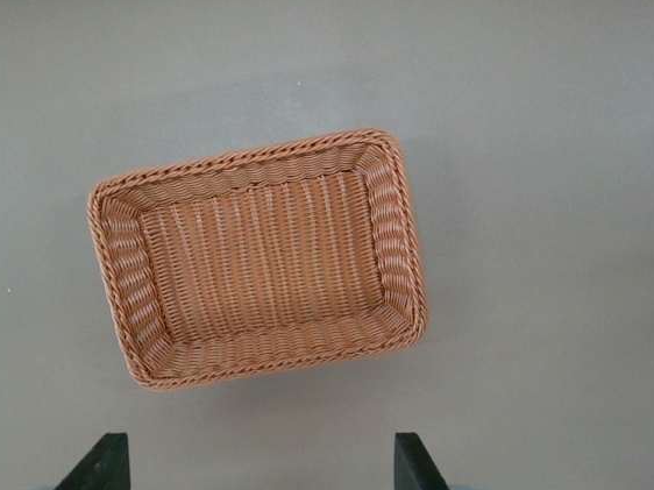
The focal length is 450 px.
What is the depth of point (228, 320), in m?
0.554
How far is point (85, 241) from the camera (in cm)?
54.3
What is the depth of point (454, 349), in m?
0.562
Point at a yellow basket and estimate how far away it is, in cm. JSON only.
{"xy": [268, 258], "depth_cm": 54.1}
